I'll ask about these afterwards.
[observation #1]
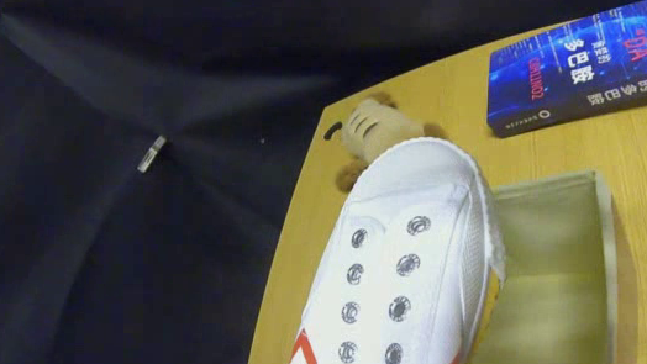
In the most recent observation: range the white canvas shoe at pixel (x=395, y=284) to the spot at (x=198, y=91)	39.5 inches.
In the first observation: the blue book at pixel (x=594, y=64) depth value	15.0 inches.
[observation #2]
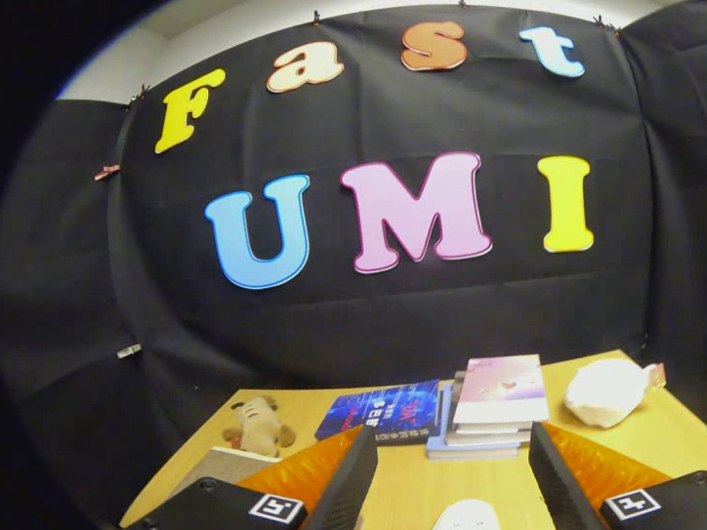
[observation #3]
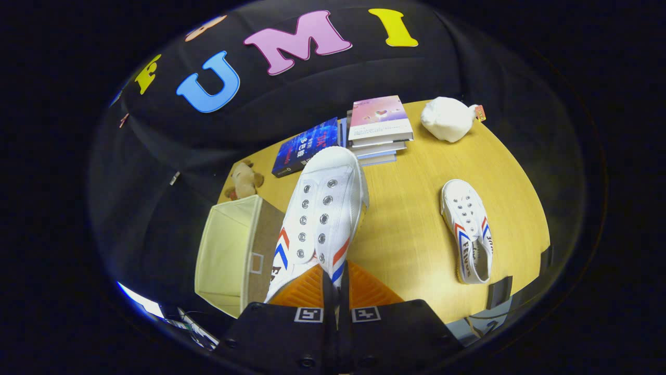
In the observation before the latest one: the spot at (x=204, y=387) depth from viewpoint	42.7 inches.
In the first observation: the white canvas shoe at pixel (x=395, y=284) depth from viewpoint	5.5 inches.
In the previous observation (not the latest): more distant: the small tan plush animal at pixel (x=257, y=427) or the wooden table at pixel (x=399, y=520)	The small tan plush animal.
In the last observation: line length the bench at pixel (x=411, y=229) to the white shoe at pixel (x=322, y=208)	9.8 inches.
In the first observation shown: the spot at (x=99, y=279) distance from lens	33.7 inches.
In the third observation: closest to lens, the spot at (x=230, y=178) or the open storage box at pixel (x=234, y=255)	The open storage box at pixel (x=234, y=255).
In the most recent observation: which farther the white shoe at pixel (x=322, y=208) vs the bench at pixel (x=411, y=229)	The bench.
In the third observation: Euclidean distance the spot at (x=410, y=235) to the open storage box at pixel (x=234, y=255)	17.7 inches.
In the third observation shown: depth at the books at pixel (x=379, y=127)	15.7 inches.
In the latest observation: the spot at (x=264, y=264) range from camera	10.1 inches.
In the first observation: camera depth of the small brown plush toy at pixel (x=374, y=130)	23.5 inches.
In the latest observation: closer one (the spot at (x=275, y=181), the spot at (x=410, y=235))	The spot at (x=410, y=235).
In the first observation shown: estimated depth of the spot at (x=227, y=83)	39.9 inches.
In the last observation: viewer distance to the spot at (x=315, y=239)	5.4 inches.
